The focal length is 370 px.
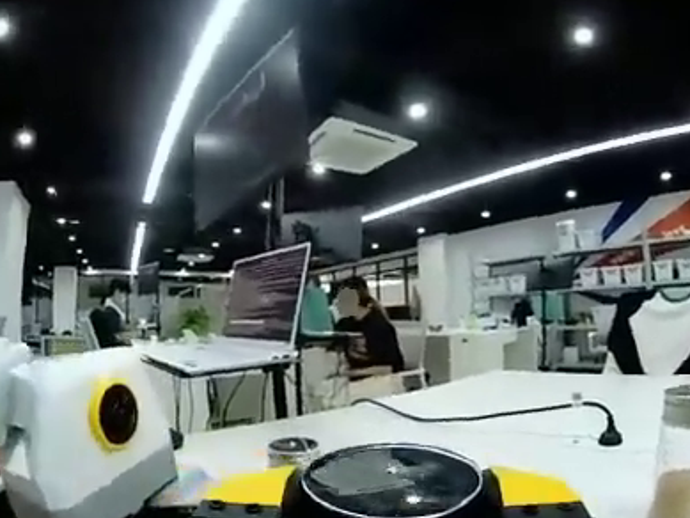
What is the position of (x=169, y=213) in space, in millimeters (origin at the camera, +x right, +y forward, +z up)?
(-2689, 5268, 742)

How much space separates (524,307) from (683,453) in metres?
5.480

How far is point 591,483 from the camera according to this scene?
0.279 metres

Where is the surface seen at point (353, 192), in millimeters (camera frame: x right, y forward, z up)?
(109, 5070, 910)

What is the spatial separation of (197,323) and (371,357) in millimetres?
1572

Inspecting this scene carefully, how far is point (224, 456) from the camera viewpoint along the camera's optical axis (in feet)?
1.502

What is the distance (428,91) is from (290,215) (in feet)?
5.617

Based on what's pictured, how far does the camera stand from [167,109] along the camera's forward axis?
2.928 m

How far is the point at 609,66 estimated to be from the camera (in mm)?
2229

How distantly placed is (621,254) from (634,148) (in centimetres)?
148.2

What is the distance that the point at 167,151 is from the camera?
10.420ft

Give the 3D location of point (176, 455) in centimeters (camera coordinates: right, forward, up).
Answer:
(-25.5, 45.1, -27.2)

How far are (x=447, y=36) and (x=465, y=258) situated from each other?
392.4 centimetres

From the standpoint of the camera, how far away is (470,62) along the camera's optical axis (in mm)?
2528

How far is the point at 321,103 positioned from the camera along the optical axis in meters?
3.094

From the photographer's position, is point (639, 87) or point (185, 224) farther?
point (185, 224)

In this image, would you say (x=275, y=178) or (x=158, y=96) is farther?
(x=158, y=96)

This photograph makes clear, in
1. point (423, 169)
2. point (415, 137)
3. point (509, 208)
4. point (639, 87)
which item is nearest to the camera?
point (639, 87)

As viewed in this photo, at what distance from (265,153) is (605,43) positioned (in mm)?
2807

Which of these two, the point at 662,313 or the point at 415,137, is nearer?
the point at 662,313

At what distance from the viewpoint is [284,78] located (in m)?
0.754

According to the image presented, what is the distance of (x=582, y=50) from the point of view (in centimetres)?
213.4

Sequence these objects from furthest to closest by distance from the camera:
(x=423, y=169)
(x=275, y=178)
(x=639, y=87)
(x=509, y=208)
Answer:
(x=509, y=208), (x=423, y=169), (x=639, y=87), (x=275, y=178)
